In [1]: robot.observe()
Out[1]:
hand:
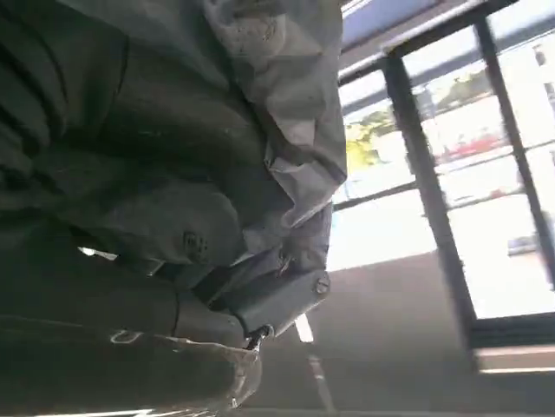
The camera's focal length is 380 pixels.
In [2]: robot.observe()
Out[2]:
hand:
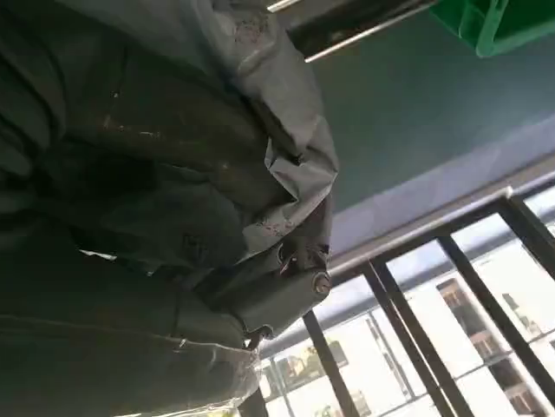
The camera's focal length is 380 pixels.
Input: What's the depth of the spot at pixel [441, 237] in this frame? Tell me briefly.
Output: Approximately 2.79 m.
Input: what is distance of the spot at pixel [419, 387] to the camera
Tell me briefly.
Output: It's roughly 2.42 m from the lens.
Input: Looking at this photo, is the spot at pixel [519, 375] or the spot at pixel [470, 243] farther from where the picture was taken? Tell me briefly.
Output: The farther one is the spot at pixel [470, 243].
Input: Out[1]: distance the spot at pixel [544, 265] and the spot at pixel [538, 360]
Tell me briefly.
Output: Roughly 0.61 m.
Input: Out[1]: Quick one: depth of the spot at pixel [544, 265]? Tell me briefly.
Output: Roughly 2.32 m from the viewpoint.
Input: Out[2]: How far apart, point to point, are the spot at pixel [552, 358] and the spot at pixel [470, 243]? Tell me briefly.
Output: Straight line: 0.90 m.
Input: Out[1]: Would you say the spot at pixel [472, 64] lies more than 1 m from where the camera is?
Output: Yes.
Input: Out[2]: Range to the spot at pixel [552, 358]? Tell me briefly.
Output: Roughly 2.29 m from the viewpoint.
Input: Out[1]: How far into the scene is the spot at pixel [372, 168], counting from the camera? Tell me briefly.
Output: Its depth is about 2.93 m.
